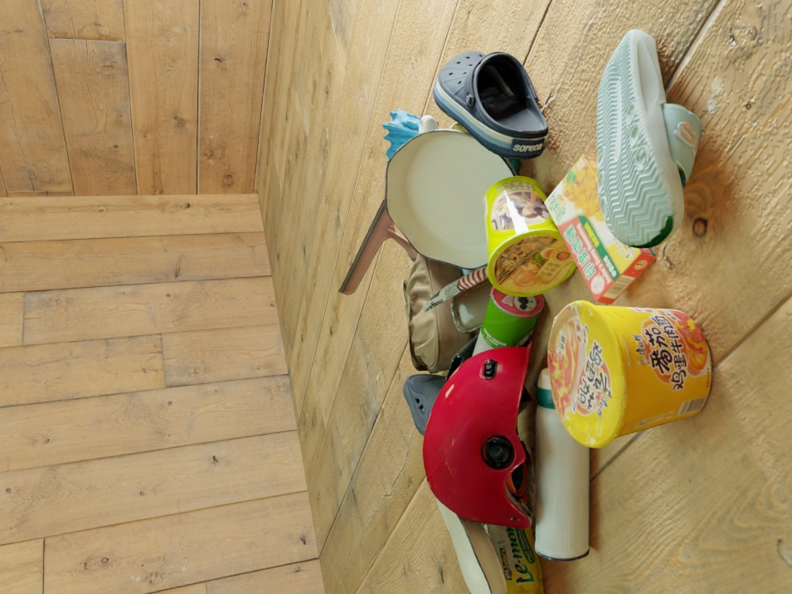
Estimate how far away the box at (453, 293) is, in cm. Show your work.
Opposite edges: (423, 306), (488, 305)
Physical span across the line of sight: about 9.3 cm
Span in the image = sqrt((488 - 423)^2 + (306 - 305)^2) = 65 px
Focal length: about 760 px
Depth = focal length * physical span / span in the image = 760 * 9.3 / 65 = 108.7 cm
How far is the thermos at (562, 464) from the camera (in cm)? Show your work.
Opposite edges: (546, 367), (546, 558)
Physical span across the line of sight: about 23.1 cm
Span in the image = 558 - 367 = 191 px
Depth = focal length * physical span / span in the image = 760 * 23.1 / 191 = 91.9 cm
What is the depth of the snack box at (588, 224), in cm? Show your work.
Opposite edges: (562, 178), (629, 285)
Physical span across the line of sight: about 13.7 cm
Span in the image = sqrt((629 - 562)^2 + (285 - 178)^2) = 126 px
Depth = focal length * physical span / span in the image = 760 * 13.7 / 126 = 82.6 cm
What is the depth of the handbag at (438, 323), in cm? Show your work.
Opposite edges: (420, 255), (432, 373)
Physical span across the line of sight: about 19.6 cm
Span in the image = sqrt((432 - 420)^2 + (373 - 255)^2) = 119 px
Depth = focal length * physical span / span in the image = 760 * 19.6 / 119 = 125.2 cm
